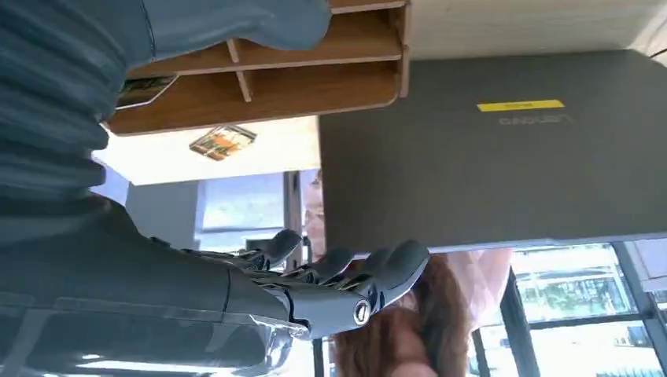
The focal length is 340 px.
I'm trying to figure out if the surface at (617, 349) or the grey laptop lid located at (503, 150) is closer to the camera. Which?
The grey laptop lid located at (503, 150) is the nearer one.
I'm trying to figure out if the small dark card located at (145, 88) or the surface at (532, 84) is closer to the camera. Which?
The small dark card located at (145, 88) is the nearer one.
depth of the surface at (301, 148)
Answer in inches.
I'd say 21.7 inches.
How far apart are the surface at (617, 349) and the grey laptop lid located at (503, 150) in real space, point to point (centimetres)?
Around 420.4 centimetres.
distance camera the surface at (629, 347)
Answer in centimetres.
Looks like 321.4 centimetres.
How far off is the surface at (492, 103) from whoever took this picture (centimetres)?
Maybe 29.9 centimetres.
